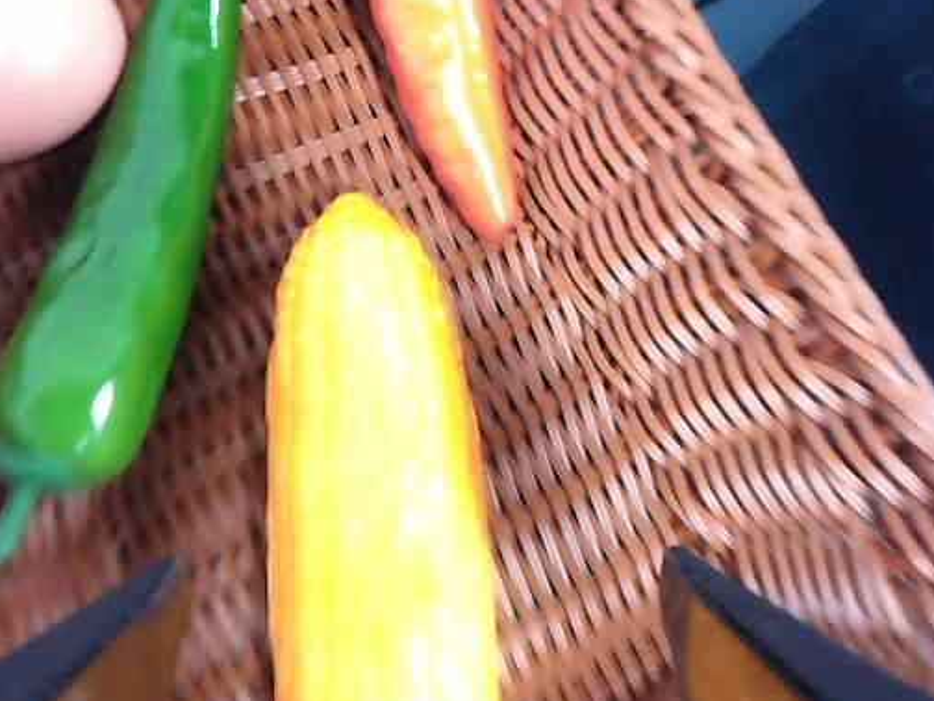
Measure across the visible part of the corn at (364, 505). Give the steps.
True span ~ 4.6 cm
Opposite edges: (267, 508), (486, 502)
Span in pixels = sqrt((486 - 267)**2 + (508 - 502)**2) = 219 px
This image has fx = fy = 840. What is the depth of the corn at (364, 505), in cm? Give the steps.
Depth = focal length * true span / span in pixels = 840 * 4.6 / 219 = 17.6 cm
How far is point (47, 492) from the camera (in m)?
0.179
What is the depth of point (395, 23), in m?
0.205
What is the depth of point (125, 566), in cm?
20.0
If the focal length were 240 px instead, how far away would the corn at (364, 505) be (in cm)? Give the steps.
Depth = focal length * true span / span in pixels = 240 * 4.6 / 219 = 5.0 cm
